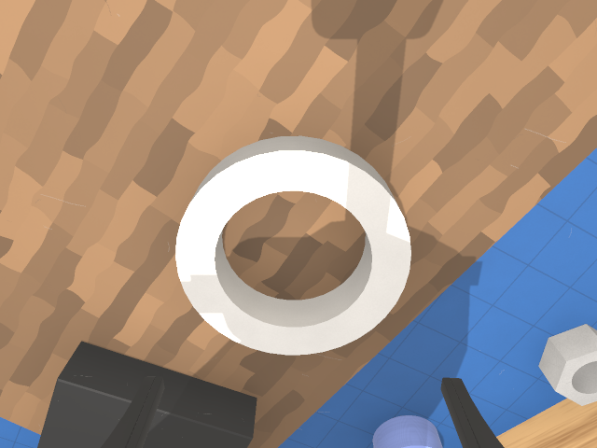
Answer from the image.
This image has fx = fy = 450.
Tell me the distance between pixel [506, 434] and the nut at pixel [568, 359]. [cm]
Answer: roughly 8.3 cm
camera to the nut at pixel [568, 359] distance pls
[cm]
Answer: roughly 25.3 cm
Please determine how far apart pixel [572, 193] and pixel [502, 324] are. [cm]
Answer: roughly 8.5 cm
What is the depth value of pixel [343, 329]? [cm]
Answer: roughly 23.7 cm
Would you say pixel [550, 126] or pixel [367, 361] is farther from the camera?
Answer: pixel [367, 361]
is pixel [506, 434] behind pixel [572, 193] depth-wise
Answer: yes
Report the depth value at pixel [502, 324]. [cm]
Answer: roughly 26.7 cm
